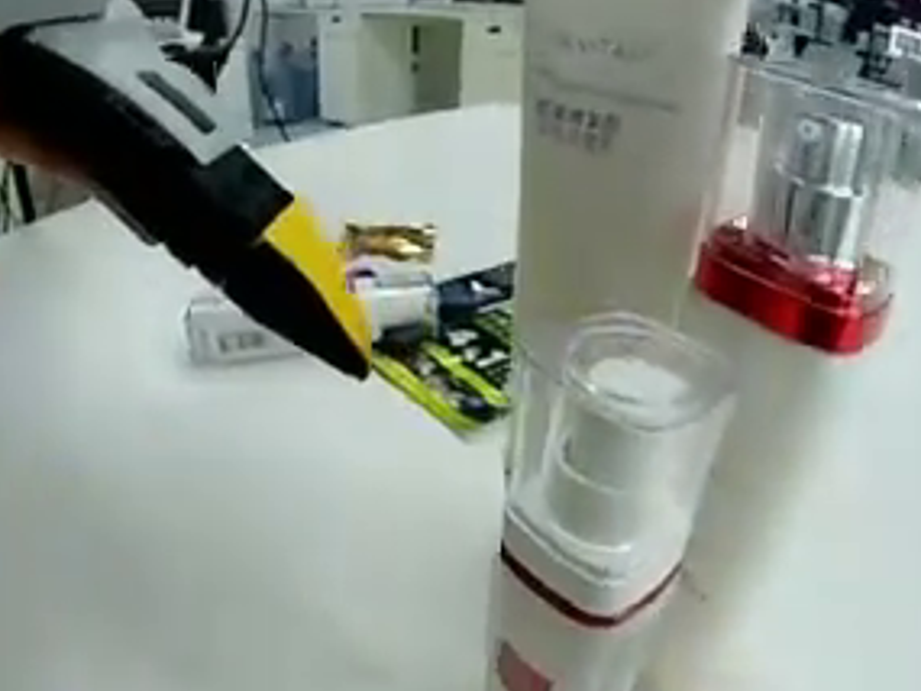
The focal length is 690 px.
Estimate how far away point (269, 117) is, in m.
3.77
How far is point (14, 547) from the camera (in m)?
0.23
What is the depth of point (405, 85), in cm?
358.8
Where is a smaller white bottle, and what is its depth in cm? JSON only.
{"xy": [618, 447], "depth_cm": 9.7}
